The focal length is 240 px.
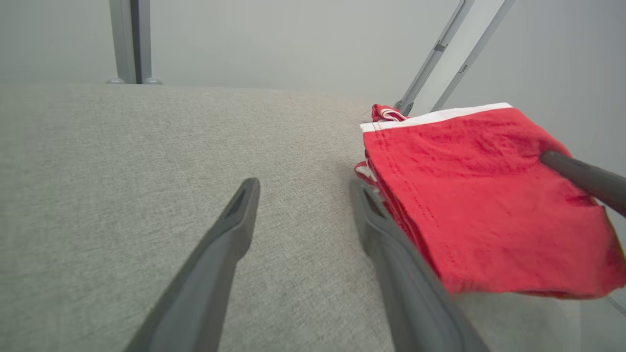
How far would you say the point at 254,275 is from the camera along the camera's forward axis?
13.5 cm

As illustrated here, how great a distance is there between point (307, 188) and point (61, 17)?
531mm

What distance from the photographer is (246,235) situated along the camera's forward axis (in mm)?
85

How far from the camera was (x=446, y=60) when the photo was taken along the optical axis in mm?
1012

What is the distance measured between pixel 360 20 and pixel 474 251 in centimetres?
76.7

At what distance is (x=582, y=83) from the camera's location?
69.5 centimetres

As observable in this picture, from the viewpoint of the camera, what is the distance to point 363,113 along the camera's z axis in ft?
1.35

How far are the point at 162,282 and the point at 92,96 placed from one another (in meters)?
0.22

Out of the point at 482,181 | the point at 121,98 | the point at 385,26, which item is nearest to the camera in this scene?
the point at 482,181

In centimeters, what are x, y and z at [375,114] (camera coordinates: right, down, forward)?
(9.2, -8.0, 36.2)

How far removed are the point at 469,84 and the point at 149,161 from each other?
1.13m

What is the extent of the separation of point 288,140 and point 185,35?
1.430 feet

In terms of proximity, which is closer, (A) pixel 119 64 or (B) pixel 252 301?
(B) pixel 252 301

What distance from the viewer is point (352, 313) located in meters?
0.14

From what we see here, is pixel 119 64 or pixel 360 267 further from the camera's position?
pixel 119 64

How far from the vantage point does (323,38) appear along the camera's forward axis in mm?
698

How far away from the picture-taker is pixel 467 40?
0.93 meters

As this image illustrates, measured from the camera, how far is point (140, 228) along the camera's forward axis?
5.28 inches

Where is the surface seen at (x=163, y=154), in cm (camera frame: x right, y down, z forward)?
(-11.8, -1.0, 18.4)

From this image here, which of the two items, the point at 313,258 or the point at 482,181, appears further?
the point at 482,181

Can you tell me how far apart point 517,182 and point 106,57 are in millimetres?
660

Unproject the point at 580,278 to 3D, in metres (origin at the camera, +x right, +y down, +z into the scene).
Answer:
(0.155, 0.065, 0.130)

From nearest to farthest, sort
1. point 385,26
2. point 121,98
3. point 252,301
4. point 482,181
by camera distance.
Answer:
point 252,301 < point 482,181 < point 121,98 < point 385,26
